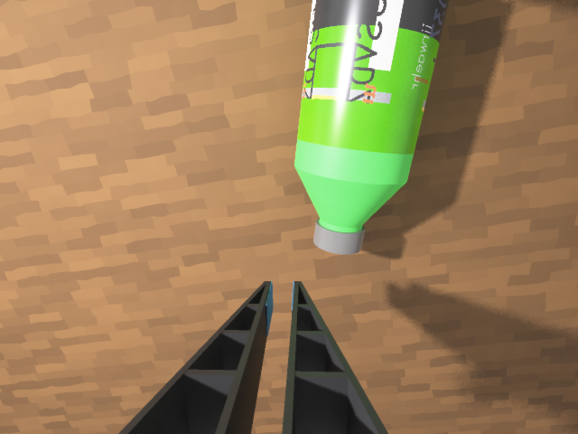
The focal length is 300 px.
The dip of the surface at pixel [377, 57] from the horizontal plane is 2°.
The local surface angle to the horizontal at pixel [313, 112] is 52°.
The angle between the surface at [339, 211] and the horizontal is 35°.
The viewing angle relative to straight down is 19°.
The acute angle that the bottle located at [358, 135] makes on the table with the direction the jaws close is 83°.
